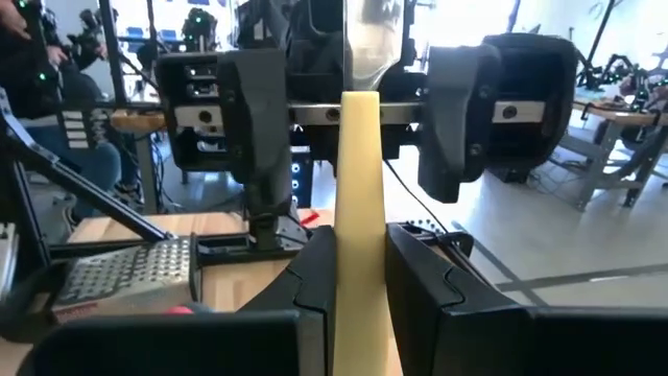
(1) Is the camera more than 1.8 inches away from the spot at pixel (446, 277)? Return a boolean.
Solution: True
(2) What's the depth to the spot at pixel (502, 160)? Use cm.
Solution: 17.1 centimeters
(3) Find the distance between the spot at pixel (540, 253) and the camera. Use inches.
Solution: 91.2 inches
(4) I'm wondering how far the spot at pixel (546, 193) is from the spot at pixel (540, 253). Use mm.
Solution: 1237 millimeters
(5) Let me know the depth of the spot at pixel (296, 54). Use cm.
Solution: 17.0 centimeters
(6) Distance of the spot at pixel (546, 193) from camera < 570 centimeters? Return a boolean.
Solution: True
